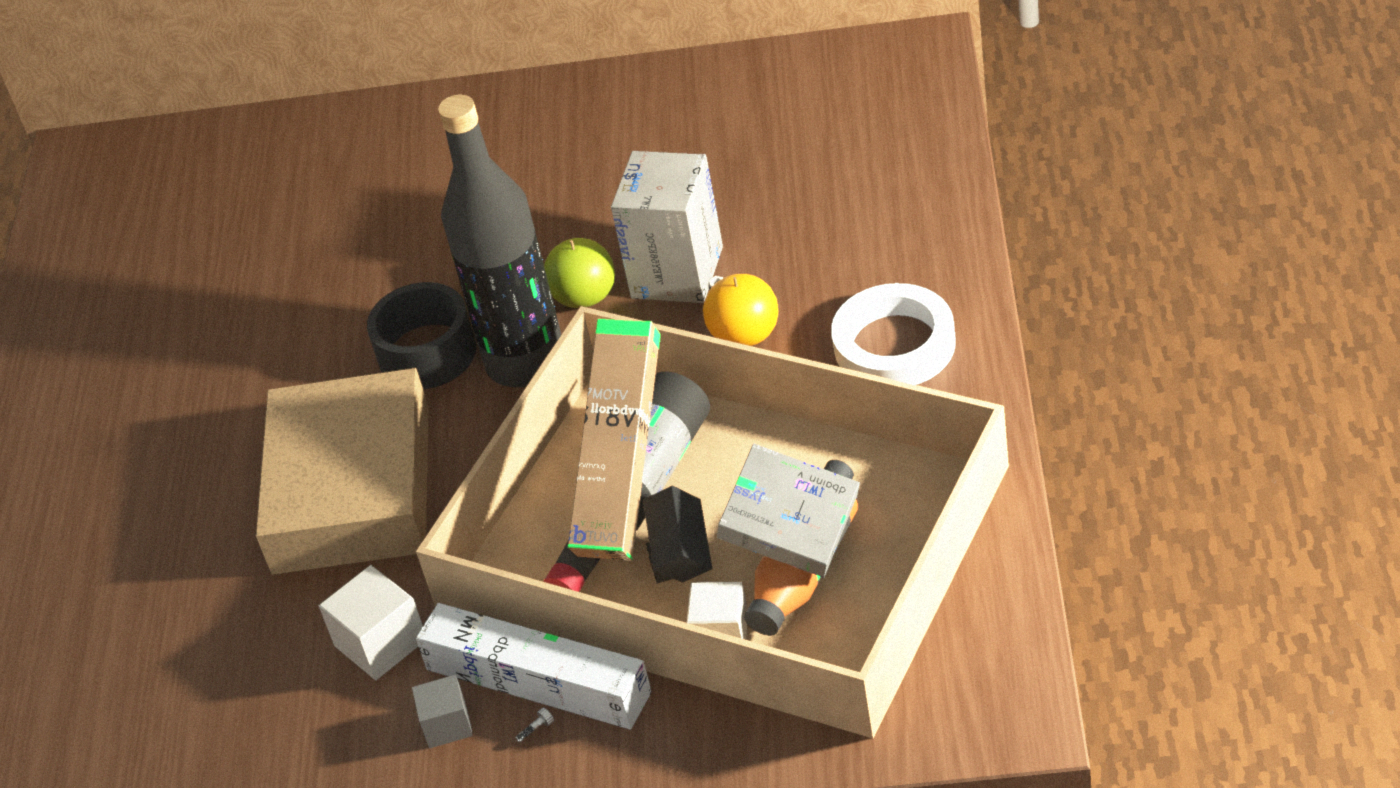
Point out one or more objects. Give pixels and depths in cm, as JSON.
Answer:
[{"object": "bottle", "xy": [495, 254], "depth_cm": 217.2}]

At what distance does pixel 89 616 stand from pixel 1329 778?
1373 millimetres

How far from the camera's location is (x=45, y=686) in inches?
83.58

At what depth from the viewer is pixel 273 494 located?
7.109 ft

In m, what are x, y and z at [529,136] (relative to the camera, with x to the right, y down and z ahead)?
(-0.172, -0.259, 2.536)

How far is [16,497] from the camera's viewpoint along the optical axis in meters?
2.284

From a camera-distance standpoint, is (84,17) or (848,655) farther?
(84,17)

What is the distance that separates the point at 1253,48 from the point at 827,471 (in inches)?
71.64

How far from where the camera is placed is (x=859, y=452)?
85.51 inches

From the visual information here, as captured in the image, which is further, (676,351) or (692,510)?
(676,351)

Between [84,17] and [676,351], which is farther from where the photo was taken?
[84,17]

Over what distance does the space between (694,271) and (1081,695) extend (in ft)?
2.829

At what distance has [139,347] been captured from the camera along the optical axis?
2.400 metres

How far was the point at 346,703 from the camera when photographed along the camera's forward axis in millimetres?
2064

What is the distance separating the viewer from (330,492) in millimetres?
2159

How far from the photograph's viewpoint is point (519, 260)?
7.182ft

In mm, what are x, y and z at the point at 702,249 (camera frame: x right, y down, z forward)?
(2, -133, 2312)

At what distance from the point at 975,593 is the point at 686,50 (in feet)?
2.587
